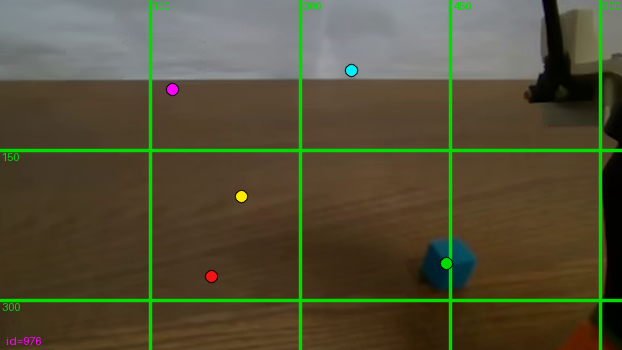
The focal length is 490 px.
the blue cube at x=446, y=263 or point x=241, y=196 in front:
the blue cube at x=446, y=263
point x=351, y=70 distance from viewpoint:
27.1 inches
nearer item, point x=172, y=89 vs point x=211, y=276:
point x=211, y=276
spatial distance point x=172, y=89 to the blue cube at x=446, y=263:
15.4 inches
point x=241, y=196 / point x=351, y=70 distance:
13.0 inches
